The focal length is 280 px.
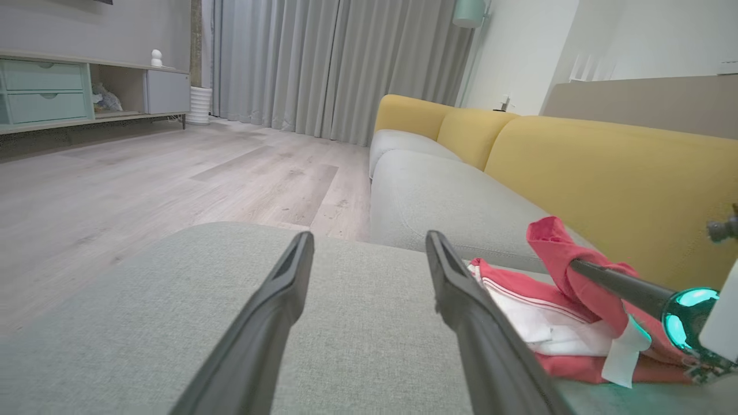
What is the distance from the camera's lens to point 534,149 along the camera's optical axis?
1179 millimetres

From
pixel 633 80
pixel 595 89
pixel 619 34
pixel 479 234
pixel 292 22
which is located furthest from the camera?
pixel 292 22

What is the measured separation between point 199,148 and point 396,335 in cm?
232.5

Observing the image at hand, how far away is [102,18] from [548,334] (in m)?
2.974

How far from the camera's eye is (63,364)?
0.186 meters

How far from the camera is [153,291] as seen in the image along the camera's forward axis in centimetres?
26.6

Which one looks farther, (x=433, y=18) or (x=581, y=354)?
(x=433, y=18)

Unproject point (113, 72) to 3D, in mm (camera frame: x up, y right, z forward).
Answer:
(1061, -1838, 1933)

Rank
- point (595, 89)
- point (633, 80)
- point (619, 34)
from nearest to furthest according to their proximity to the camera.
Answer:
point (633, 80), point (595, 89), point (619, 34)

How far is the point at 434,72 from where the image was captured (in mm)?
3375

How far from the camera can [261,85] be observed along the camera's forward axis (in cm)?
340.2

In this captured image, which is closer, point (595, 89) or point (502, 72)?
point (595, 89)

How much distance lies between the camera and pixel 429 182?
915 millimetres

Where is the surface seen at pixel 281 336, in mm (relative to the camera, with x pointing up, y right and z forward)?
(-30, -23, 72)

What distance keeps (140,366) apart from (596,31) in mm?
2290

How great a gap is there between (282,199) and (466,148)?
123.9 centimetres

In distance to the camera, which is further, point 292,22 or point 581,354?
point 292,22

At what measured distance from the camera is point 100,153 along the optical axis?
157.8cm

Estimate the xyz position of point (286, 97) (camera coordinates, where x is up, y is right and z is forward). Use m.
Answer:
(1.520, -1.009, 3.458)

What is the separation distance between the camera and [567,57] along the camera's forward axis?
5.169 ft

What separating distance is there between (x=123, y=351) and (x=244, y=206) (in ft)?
3.962

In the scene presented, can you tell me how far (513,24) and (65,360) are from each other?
3.047 meters

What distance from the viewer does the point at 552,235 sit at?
0.291 meters
